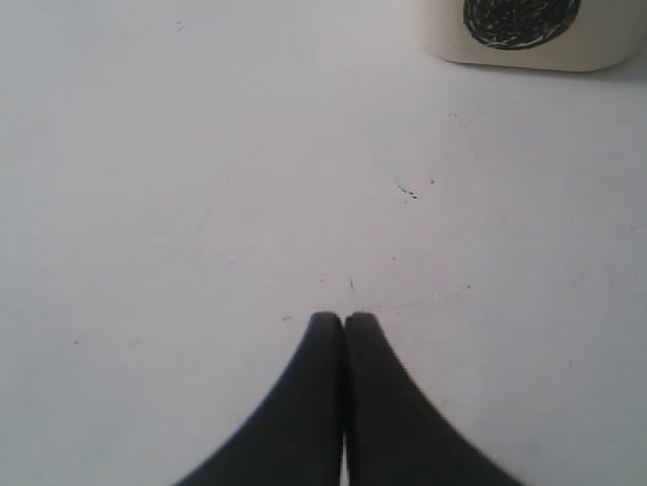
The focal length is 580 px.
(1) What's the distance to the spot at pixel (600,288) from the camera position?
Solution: I'd estimate 0.288 metres.
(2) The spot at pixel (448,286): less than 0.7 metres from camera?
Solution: yes
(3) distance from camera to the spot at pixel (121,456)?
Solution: 0.247 metres or so.
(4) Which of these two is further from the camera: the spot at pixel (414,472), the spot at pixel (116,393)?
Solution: My answer is the spot at pixel (116,393).
